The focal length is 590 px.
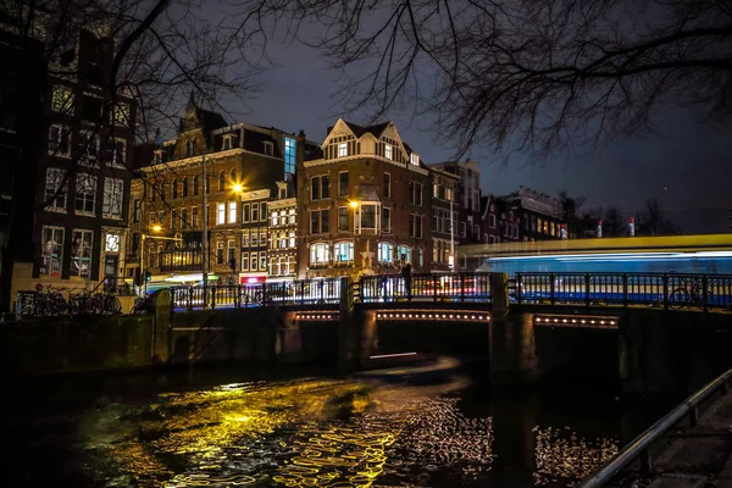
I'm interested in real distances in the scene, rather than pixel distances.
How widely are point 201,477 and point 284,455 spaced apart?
2.22 m

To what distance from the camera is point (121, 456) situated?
13344 mm

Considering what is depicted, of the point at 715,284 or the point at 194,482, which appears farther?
the point at 715,284

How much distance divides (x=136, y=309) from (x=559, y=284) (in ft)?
70.8

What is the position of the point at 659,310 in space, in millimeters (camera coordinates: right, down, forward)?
(8845, 2004, 17922)

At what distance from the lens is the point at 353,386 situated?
23.6 metres

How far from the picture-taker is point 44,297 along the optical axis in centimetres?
2673

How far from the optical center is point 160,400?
2062cm

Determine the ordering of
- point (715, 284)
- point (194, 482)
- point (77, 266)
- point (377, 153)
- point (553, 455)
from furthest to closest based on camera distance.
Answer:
point (377, 153) → point (77, 266) → point (715, 284) → point (553, 455) → point (194, 482)

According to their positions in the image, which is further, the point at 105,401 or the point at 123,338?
the point at 123,338

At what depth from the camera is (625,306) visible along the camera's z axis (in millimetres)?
19094

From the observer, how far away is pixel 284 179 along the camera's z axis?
65.4m

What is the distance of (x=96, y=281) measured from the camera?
1494 inches

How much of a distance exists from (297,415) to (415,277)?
12586 millimetres

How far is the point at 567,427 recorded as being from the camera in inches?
632

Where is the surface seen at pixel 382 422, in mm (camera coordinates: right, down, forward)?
(466, 5054, 16812)

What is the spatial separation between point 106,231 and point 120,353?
46.1 feet

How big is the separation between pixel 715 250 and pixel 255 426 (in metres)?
23.3

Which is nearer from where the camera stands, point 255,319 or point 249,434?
point 249,434

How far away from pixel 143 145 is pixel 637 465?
809 centimetres

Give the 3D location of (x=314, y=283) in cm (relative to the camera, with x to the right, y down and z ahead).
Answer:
(-277, 212, 3181)

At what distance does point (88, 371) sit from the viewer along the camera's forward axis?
25.7m

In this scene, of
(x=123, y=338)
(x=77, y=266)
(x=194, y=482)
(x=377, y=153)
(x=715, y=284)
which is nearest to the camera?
(x=194, y=482)
